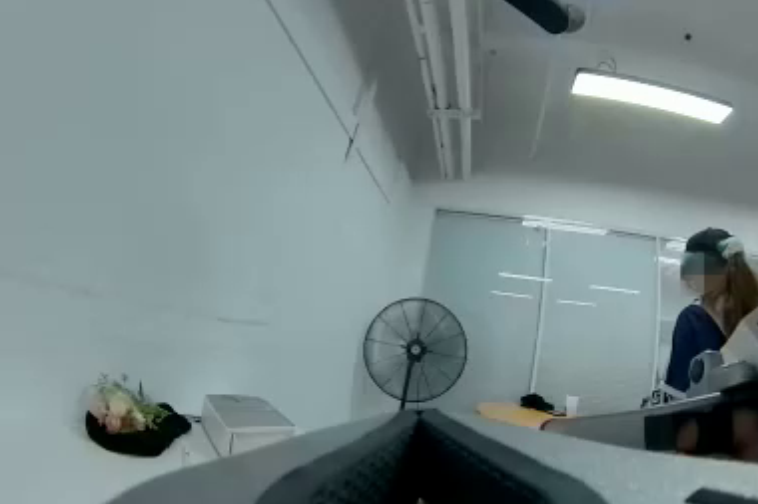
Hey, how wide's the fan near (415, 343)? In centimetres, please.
82.6 cm

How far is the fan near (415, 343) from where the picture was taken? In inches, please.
89.5 in

